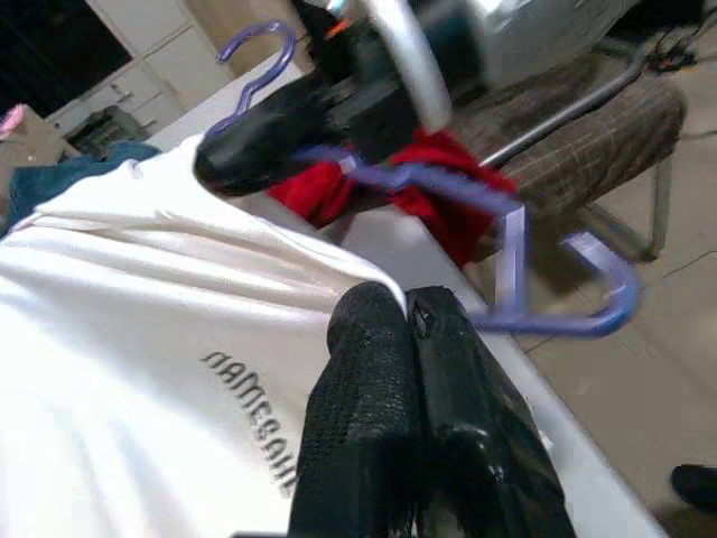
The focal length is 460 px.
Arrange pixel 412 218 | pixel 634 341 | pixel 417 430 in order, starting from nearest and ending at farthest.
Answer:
pixel 417 430 < pixel 412 218 < pixel 634 341

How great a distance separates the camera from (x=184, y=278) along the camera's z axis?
0.162 m

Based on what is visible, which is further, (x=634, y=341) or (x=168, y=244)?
(x=634, y=341)

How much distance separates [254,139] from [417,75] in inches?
2.97

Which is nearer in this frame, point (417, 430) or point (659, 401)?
point (417, 430)

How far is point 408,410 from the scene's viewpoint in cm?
6.1

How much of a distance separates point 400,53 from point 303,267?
10.0 cm

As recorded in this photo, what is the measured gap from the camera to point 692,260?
0.923m

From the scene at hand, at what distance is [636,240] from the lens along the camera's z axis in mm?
987

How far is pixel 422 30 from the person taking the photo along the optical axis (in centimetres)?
17.3

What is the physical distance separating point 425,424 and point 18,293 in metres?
0.206

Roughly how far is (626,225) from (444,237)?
2.846 ft

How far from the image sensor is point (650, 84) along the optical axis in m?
0.739

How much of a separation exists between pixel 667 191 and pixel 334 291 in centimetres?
94.1

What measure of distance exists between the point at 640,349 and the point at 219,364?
940 mm

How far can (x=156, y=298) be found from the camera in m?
0.166

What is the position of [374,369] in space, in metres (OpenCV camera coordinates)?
(0.002, 0.014, 0.065)

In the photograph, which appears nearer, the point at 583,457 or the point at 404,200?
the point at 583,457

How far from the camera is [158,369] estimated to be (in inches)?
7.06

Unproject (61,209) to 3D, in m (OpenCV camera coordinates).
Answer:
(-0.131, -0.028, 0.200)

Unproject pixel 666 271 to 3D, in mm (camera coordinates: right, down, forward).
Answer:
(632, -4, 934)

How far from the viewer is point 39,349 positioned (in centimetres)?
19.4

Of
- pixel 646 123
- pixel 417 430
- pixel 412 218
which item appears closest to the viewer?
pixel 417 430
